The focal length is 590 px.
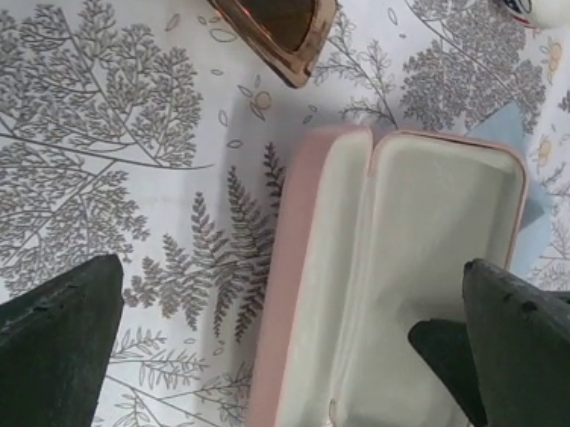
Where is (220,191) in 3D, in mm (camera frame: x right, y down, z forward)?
(-26, -9, 245)

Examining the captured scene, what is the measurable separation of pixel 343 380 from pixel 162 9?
201 mm

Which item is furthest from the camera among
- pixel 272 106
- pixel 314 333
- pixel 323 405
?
pixel 323 405

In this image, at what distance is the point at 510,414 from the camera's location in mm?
114

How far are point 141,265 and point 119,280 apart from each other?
0.290 ft

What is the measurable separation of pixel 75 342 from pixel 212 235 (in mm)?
133

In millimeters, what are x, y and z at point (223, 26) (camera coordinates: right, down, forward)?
(-23, -71, 223)

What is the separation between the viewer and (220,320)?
0.869ft

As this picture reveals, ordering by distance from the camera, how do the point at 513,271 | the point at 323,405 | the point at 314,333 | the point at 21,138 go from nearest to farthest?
the point at 21,138 → the point at 314,333 → the point at 323,405 → the point at 513,271

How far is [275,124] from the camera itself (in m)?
0.250

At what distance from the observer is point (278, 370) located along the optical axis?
0.232 m

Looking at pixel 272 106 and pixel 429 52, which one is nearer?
pixel 272 106

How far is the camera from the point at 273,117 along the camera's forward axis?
0.248m

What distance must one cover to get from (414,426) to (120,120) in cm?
21.0

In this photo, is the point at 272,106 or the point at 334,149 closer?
the point at 334,149

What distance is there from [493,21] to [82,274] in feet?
0.860

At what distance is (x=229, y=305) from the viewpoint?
265 millimetres

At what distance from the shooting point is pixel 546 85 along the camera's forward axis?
34.7 centimetres

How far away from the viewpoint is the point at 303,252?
0.723 ft

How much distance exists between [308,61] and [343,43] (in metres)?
0.042

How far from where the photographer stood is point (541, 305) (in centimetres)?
10.6

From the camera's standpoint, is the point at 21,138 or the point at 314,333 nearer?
the point at 21,138

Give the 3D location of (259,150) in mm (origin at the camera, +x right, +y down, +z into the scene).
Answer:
(-10, -27, 249)
